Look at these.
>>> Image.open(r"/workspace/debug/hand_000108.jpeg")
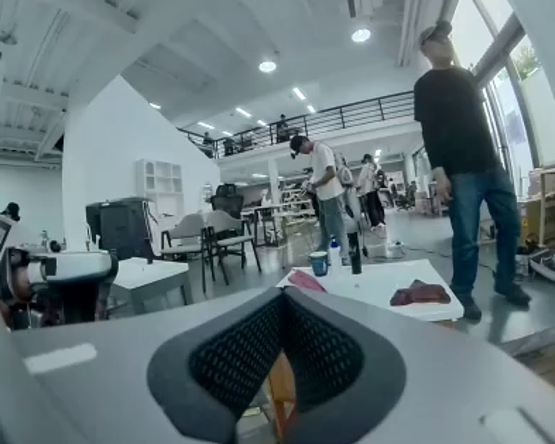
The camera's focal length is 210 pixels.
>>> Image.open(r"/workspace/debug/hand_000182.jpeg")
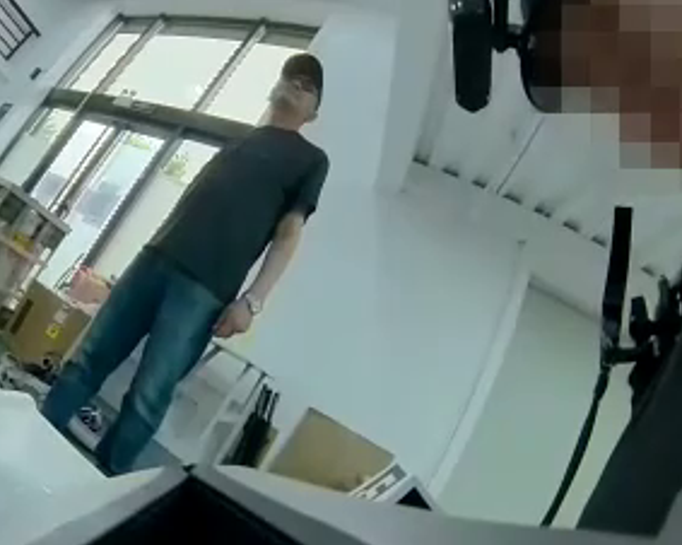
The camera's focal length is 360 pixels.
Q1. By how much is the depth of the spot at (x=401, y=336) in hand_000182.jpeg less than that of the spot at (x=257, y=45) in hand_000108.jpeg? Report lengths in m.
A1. 2.89m.

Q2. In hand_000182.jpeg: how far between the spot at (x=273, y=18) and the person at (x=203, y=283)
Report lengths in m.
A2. 4.44m.

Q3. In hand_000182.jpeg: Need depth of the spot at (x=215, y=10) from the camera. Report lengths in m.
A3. 4.13m.

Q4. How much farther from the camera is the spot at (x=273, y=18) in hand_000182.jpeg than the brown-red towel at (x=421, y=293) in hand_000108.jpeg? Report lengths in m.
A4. 3.53m.

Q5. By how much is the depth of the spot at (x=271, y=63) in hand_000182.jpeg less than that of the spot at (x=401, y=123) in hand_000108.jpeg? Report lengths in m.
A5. 1.43m.

